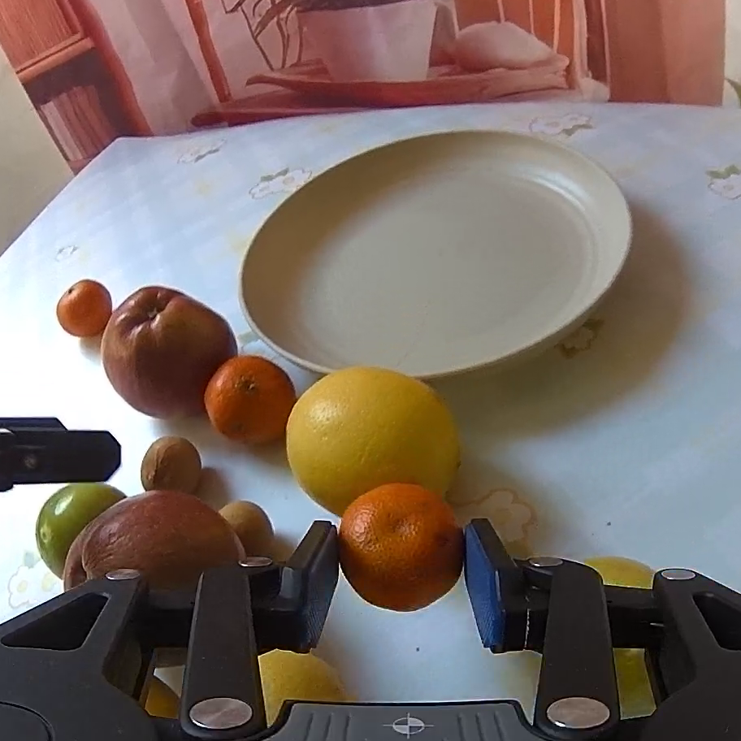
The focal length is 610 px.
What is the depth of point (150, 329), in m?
0.248
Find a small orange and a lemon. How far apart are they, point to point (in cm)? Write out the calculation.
Small orange: at (399, 535), depth ≈ 13.3 cm
Lemon: at (368, 428), depth ≈ 19.2 cm
Offset across the image ≈ 2.3 cm
Depth offset = 19.2 - 13.3 = 5.9 cm
Distance = sqrt(offset across the image^2 + depth offset^2) = sqrt(2.3^2 + 5.9^2) = 6.3 cm
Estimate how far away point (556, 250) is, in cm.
28.8
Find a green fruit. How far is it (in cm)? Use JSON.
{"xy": [79, 501], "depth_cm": 21.7}
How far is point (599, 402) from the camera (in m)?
0.237
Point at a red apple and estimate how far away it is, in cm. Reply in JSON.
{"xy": [165, 344], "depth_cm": 24.8}
